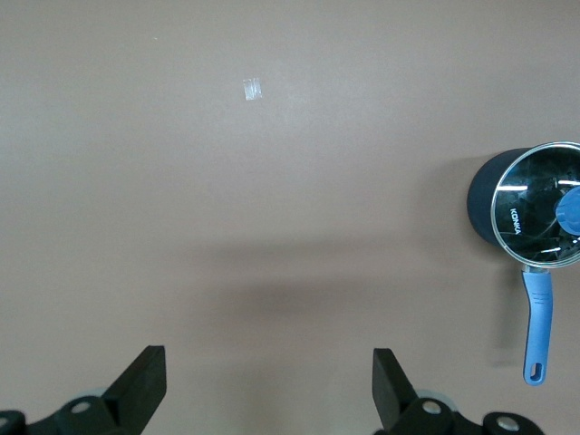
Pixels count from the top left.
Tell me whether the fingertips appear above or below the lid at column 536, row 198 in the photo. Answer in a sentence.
The fingertips appear below the lid at column 536, row 198 in the photo.

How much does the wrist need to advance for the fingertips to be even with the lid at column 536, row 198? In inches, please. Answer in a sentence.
It's 11.7 inches.

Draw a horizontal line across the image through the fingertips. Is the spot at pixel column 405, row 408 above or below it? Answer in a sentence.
In the image, the spot at pixel column 405, row 408 is below the fingertips.

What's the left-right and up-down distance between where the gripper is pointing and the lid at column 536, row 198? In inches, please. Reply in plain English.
Needs 12.9 inches right and 2.6 inches up to point at the lid at column 536, row 198.

